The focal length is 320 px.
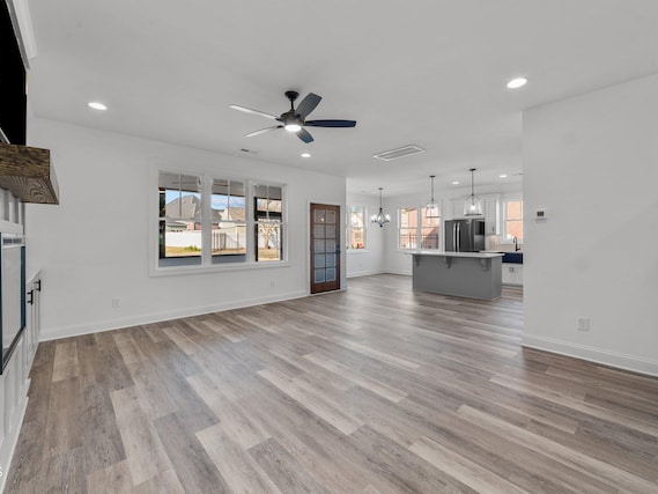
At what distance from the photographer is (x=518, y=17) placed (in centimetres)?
211

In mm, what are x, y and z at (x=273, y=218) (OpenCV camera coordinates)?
(-1106, -576, 6364)

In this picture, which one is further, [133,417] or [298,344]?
[298,344]

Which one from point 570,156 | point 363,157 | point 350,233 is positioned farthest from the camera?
point 350,233

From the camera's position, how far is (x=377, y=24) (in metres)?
2.20

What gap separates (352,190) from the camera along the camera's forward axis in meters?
9.71

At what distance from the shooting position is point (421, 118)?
3898mm

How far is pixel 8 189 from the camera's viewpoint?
69.2 inches

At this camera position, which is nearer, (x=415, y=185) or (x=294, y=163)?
(x=294, y=163)

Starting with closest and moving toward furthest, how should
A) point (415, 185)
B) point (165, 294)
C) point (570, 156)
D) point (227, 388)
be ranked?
point (227, 388)
point (570, 156)
point (165, 294)
point (415, 185)

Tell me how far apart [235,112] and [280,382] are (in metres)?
2.96

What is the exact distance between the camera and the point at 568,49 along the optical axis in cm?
245

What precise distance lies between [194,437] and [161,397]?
0.69 m

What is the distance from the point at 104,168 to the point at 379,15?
13.4 feet

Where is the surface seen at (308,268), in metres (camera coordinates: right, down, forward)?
(-0.44, 0.47, 6.82)

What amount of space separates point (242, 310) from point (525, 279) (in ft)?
13.9

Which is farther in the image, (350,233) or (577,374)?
(350,233)

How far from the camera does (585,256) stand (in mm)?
3159

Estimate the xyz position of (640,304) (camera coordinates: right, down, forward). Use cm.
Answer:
(288, 54, 289)

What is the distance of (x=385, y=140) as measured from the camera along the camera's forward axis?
4.77m

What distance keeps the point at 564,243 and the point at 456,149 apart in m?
2.54

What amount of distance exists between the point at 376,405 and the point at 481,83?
3021 mm

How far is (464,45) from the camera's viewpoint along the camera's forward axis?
7.95 ft
